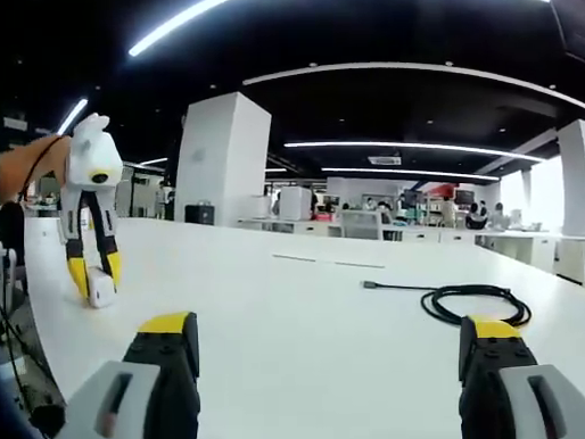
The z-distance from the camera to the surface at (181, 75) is 2.72m.
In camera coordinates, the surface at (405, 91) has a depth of 2.83m.
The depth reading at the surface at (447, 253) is 0.69m.
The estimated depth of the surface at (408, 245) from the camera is 0.89m.
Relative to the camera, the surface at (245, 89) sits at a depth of 3.22m.
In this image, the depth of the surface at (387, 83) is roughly 2.73m.
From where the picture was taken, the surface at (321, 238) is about 1.09m away.
